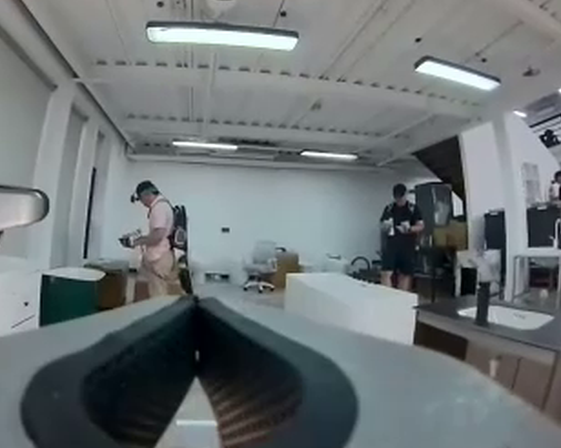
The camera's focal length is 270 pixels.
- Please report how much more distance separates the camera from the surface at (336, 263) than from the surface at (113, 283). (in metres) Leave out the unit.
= 3.37
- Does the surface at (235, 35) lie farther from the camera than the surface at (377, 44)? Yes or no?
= No
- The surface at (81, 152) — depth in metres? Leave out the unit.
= 3.17
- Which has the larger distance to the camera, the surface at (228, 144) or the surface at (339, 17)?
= surface at (228, 144)
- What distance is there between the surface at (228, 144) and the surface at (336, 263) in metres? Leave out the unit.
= 3.50
